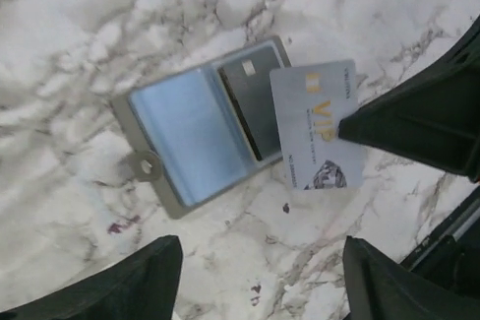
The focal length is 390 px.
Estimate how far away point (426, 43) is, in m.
0.456
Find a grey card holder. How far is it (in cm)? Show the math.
Pixel: (200, 128)
Edge pixels: (191, 68), (235, 184)
Apparent span = √((235 - 191)² + (184 - 68)²) = 124 px
Physical span ≈ 9.9 cm
Distance = focal length × physical span / apparent span = 390 × 9.9 / 124 = 31.1 cm
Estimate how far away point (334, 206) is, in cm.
39.7
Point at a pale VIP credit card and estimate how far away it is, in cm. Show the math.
Pixel: (313, 95)
Edge pixels: (311, 66), (325, 188)
Apparent span = √((325 - 311)² + (188 - 66)²) = 123 px
Physical span ≈ 8.4 cm
Distance = focal length × physical span / apparent span = 390 × 8.4 / 123 = 26.6 cm
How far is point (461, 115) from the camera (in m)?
0.225
